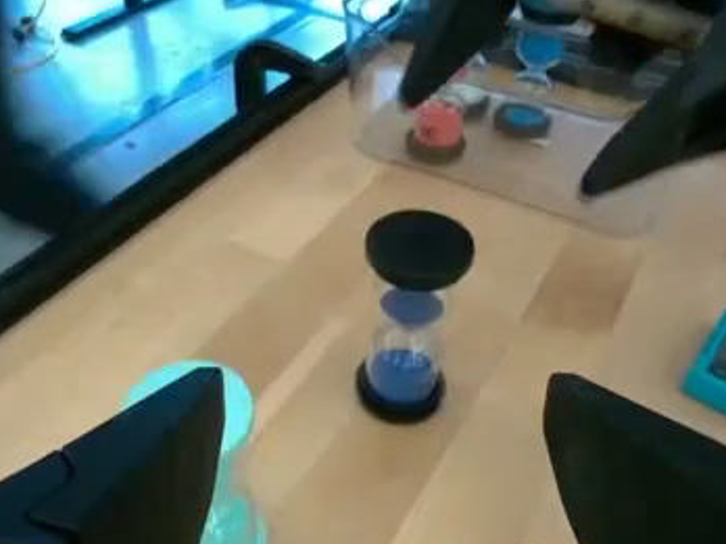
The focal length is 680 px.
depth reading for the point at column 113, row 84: 2388 mm
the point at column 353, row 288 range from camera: 411 mm
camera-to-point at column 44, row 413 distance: 328 mm
